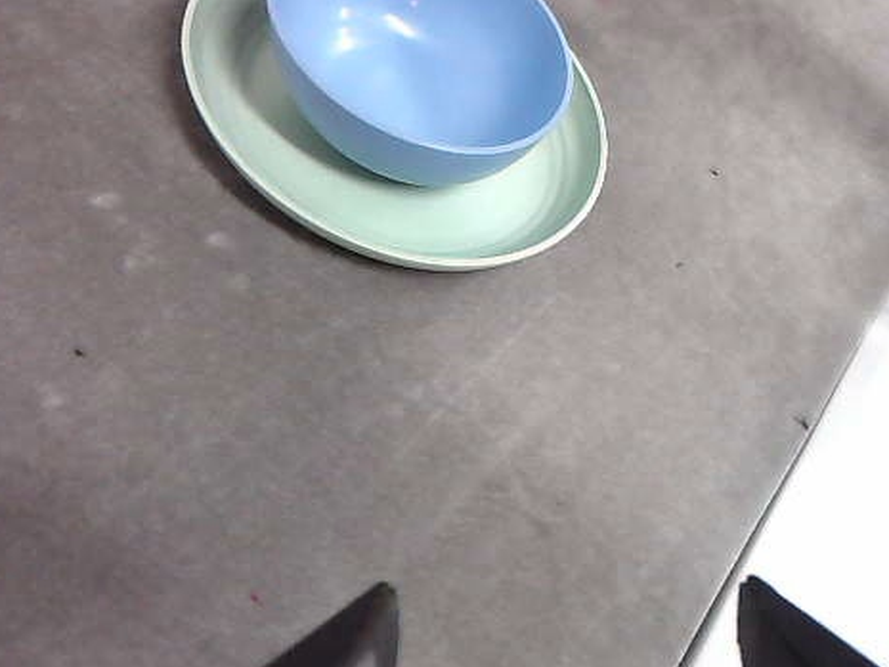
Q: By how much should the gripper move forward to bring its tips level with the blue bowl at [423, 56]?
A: ~370 millimeters
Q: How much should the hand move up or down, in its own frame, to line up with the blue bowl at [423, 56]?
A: 78 millimeters up
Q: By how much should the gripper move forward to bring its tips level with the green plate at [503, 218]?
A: ~325 millimeters
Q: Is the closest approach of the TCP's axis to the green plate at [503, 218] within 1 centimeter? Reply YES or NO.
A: NO
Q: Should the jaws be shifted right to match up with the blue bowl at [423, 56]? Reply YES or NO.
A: NO
